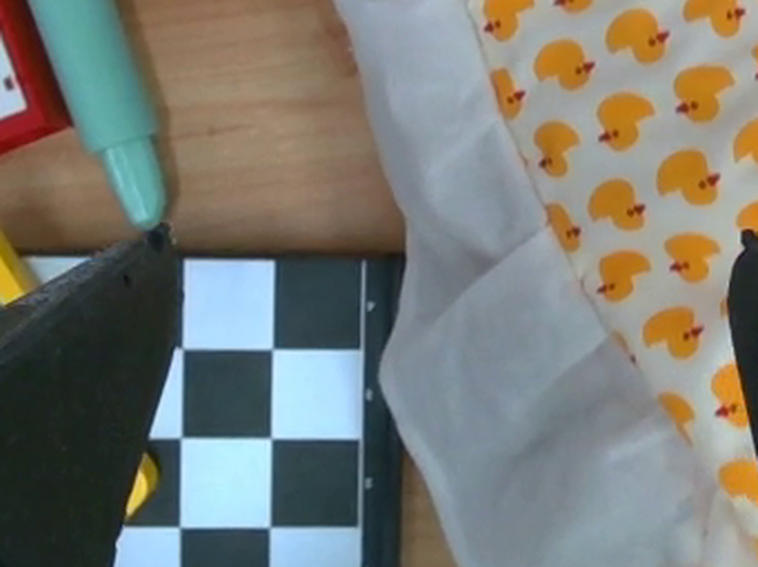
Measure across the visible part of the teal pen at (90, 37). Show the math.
Real size ~ 3.1 cm
Edges: (48, 53), (121, 26)
Apparent size = sqrt((121 - 48)**2 + (53 - 26)**2) = 78 px
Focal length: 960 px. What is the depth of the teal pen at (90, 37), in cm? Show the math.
Depth = focal length * real size / apparent size = 960 * 3.1 / 78 = 38.2 cm
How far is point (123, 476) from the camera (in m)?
0.126
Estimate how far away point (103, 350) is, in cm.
11.8
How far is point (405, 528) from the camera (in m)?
0.420
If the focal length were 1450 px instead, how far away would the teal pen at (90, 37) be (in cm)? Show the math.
Depth = focal length * real size / apparent size = 1450 * 3.1 / 78 = 57.6 cm
